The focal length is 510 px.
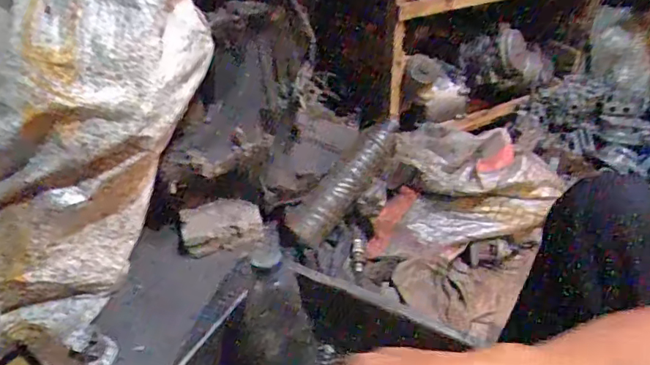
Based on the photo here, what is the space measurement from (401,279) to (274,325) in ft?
1.164

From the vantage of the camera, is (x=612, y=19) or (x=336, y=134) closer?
(x=336, y=134)

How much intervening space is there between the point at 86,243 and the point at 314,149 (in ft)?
1.507

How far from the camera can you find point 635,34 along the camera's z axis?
1265mm

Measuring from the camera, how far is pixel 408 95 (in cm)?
115.7

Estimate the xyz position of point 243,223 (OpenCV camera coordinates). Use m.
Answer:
(-0.173, 0.087, 1.097)

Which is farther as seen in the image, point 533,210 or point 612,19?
point 612,19

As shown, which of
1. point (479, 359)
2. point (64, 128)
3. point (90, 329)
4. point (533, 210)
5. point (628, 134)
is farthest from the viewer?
point (628, 134)

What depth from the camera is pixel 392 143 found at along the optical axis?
1062 millimetres

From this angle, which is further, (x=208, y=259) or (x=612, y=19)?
(x=612, y=19)

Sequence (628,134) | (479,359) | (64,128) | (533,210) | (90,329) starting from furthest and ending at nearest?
(628,134)
(533,210)
(90,329)
(64,128)
(479,359)

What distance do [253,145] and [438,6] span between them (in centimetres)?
46.8

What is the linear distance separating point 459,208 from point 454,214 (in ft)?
0.051

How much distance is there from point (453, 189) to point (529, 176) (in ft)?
0.539

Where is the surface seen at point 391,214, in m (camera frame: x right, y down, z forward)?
(0.138, 0.067, 1.056)

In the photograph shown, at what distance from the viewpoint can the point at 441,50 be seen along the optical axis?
45.79 inches

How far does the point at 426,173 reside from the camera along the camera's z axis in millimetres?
1026

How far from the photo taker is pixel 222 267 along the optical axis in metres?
1.094

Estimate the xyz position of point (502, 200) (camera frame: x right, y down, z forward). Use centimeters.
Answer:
(35.6, 3.5, 101.2)

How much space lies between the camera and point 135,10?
0.675m

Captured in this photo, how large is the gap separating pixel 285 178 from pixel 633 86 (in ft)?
2.929

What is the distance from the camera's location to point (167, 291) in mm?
1033

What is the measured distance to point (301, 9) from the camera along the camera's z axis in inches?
39.92
